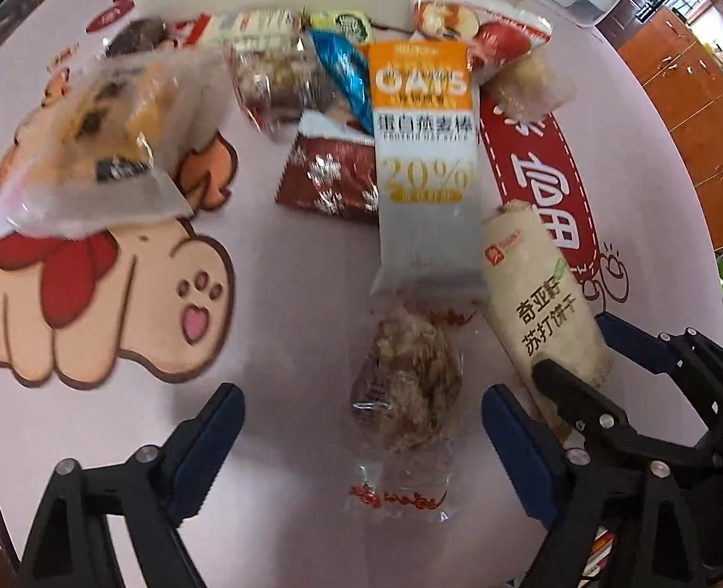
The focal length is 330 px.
**Question:** How far away does the oat bar at x=424, y=152 sit from the point where this was shot? In cm, please. A rough figure will do.
**Answer:** 12

**Question:** The surface at x=332, y=550 is how far from the camera? In cm, please. A rough figure will do.
**Answer:** 12

**Question:** How far does the surface at x=412, y=357 lie from the point of view of this shot? In cm, please. A rough figure will do.
**Answer:** 11

**Question:** Give me the range from the camera to the surface at x=161, y=400. In cm, please. A rough figure will do.
**Answer:** 12

**Question:** So how far away from us is the surface at x=383, y=153 in this picture? In cm, please. A rough figure will do.
**Answer:** 12

**Question:** Is the surface at x=603, y=106 farther from the camera than the surface at x=111, y=219? Return a boolean.
**Answer:** true

